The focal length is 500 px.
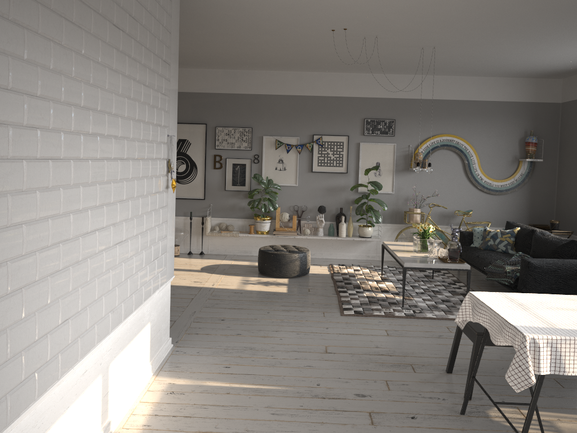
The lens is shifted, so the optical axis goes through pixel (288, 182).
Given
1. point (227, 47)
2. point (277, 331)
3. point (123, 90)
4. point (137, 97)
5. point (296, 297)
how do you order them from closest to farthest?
point (123, 90), point (137, 97), point (277, 331), point (296, 297), point (227, 47)

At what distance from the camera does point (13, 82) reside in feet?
5.75

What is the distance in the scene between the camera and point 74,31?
2.20m

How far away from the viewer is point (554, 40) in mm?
5548

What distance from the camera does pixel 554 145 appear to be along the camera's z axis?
796cm

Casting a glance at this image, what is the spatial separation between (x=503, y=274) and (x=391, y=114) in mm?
3247

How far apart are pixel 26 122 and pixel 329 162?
6.41 m

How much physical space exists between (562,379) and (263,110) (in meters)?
5.61

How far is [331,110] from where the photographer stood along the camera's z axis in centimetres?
803

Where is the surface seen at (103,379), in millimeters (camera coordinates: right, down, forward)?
(-1014, 1084, 2741)

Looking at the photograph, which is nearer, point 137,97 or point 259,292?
point 137,97

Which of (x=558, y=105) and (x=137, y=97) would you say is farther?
(x=558, y=105)

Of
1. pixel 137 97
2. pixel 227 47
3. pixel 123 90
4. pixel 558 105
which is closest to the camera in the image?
pixel 123 90

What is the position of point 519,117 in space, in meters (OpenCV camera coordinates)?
(3.68, -1.03, 7.96)

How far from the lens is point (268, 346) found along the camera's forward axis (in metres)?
4.22

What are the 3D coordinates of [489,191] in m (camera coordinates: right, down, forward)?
(3.22, 0.14, 7.98)

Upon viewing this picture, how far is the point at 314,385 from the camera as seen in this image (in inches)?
138

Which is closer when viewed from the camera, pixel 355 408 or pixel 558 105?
pixel 355 408

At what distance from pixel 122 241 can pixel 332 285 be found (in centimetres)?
390

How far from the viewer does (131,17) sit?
9.57ft

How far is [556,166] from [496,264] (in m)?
2.86

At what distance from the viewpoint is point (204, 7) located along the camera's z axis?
4713 mm

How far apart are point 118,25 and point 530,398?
3.56m
